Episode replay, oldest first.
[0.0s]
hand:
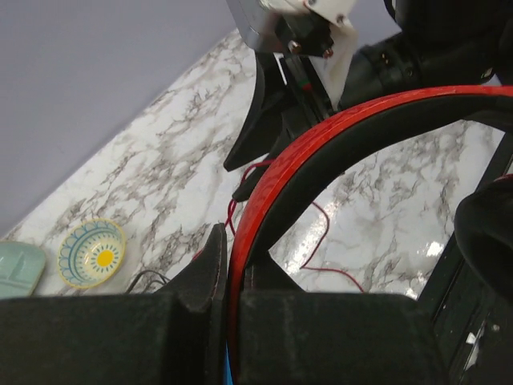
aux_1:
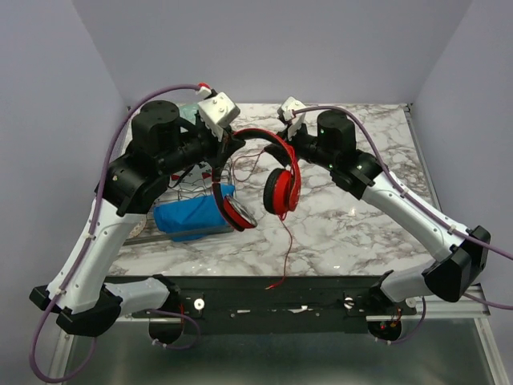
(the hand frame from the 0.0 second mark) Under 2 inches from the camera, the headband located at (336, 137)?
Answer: No
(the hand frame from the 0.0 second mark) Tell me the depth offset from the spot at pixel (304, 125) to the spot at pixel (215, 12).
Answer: 23.2 inches
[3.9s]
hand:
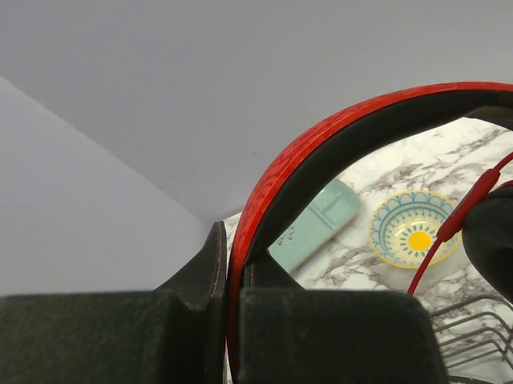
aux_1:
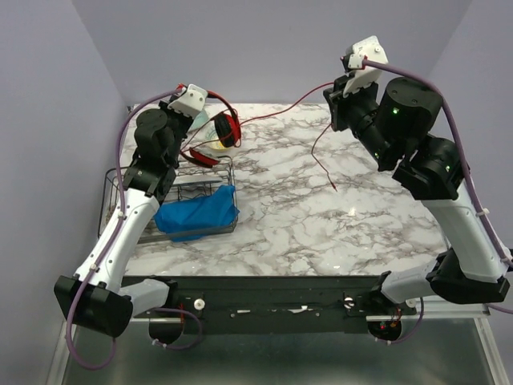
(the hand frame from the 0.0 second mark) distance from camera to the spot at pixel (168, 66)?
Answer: 29.8 inches
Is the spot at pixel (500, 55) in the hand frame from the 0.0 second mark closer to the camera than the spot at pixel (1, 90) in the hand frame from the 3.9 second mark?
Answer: Yes
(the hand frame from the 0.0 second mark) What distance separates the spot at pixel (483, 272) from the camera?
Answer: 5.4 inches
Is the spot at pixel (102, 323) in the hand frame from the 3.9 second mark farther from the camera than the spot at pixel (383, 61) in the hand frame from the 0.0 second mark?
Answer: No
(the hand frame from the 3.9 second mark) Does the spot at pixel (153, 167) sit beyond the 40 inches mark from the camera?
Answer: No
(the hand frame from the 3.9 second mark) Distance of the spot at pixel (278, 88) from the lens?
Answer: 20.3 inches
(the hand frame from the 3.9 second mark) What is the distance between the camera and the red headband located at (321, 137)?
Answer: 3.9 inches
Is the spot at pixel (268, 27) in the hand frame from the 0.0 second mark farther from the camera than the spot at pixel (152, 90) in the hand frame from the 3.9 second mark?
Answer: No
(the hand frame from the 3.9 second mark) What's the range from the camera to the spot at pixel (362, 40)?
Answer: 18.3 inches
